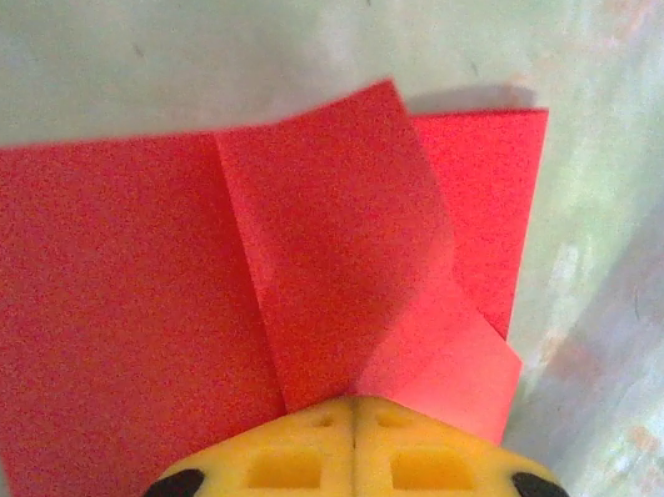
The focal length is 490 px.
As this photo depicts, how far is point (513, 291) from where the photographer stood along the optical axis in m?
0.111

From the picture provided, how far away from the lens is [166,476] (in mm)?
68

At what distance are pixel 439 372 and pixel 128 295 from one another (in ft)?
0.218

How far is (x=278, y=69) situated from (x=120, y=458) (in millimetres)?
57

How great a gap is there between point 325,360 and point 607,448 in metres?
0.185

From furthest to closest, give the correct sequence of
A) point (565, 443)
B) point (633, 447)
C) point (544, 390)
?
point (633, 447) > point (565, 443) > point (544, 390)

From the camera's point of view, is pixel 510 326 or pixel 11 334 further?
pixel 510 326

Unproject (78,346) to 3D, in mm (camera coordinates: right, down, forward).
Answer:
(-31, 12, 60)

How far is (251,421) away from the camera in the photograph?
7.9 cm

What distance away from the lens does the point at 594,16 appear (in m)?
0.102

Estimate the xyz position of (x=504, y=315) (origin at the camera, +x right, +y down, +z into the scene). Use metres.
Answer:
(0.040, 0.015, 0.113)

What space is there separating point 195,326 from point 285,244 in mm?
17

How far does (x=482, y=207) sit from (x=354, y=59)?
0.133 feet

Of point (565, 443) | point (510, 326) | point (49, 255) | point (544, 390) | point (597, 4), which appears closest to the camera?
point (49, 255)

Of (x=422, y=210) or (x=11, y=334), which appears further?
(x=422, y=210)

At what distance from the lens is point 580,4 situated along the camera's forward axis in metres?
0.098

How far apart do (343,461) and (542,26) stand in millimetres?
86

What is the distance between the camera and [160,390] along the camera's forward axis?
0.069m

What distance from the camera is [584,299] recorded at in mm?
145

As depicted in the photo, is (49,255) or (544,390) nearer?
(49,255)

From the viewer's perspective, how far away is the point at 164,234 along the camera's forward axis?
62 millimetres

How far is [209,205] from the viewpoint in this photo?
6.4 centimetres

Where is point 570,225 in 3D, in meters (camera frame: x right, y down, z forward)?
(0.062, -0.006, 0.125)
